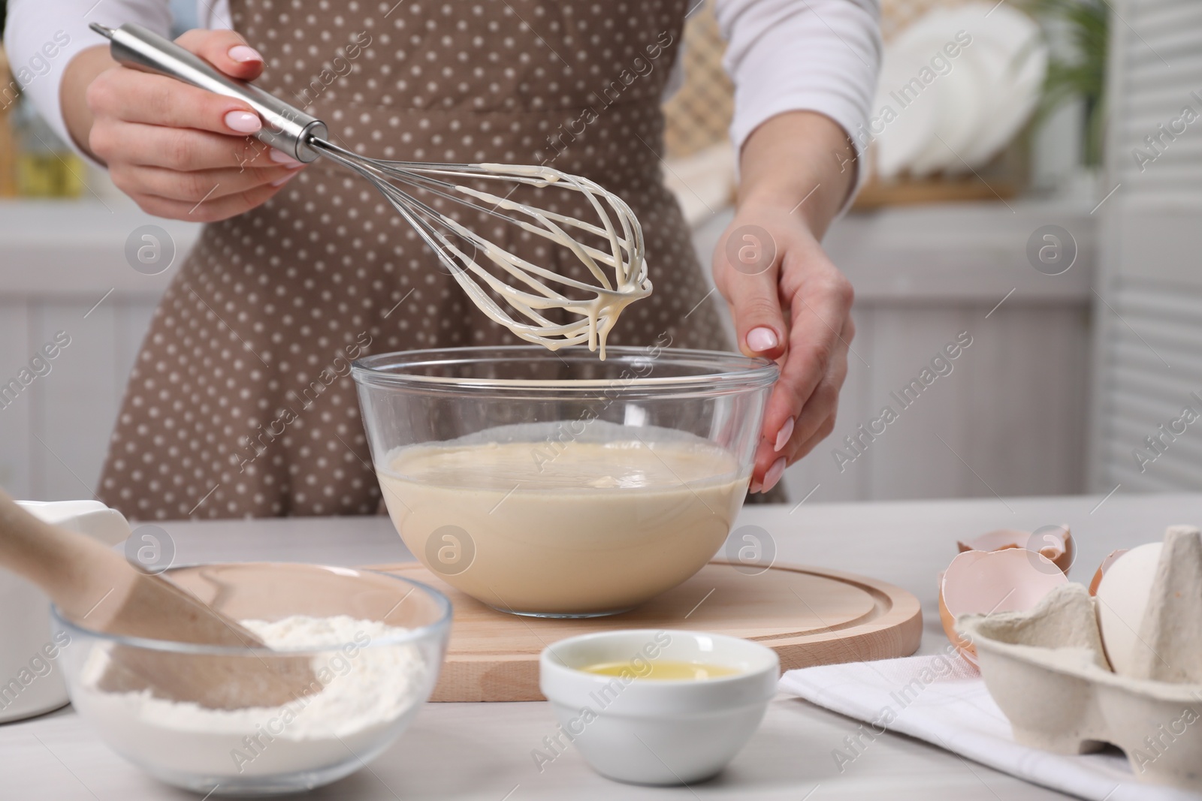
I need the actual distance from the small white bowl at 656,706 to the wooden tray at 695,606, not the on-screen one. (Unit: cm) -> About 21.8 centimetres.
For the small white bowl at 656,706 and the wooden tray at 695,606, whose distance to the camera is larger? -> The wooden tray.
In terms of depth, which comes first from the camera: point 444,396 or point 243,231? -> Point 444,396.
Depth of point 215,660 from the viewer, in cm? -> About 64.4 centimetres.
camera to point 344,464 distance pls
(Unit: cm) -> About 116.5 centimetres.
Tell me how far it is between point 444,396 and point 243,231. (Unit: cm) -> About 37.9 centimetres.
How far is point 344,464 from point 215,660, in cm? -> About 52.4 centimetres.
